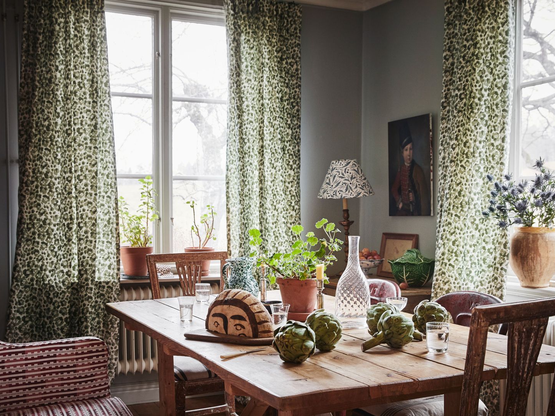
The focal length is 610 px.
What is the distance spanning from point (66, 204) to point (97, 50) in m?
0.96

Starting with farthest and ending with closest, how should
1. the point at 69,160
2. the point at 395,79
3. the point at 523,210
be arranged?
1. the point at 395,79
2. the point at 69,160
3. the point at 523,210

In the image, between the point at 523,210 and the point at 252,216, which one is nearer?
the point at 523,210

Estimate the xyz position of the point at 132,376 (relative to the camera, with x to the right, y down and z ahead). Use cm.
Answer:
(-95, 111, 407)

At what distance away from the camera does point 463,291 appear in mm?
2702

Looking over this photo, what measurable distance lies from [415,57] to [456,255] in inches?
58.4

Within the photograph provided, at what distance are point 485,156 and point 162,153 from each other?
210cm

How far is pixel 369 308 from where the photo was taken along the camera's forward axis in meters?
2.23

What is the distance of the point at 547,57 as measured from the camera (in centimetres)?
342

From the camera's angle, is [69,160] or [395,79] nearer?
[69,160]

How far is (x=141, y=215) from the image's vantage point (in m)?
4.09

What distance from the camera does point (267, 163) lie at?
426 cm

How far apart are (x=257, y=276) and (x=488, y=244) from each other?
4.86ft

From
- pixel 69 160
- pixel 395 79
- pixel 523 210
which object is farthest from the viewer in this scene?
pixel 395 79

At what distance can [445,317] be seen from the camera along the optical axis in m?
2.13

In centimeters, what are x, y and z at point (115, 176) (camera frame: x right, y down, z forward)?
(-101, -19, 385)

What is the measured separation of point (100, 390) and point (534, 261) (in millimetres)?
2192

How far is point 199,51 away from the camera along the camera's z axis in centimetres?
434

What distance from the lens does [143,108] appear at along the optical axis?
4.18 meters

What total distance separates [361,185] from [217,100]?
119cm

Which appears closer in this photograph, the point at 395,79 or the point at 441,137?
the point at 441,137

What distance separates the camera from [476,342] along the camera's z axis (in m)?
1.51

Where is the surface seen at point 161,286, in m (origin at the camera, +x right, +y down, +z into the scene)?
(-0.75, 0.51, 4.01)
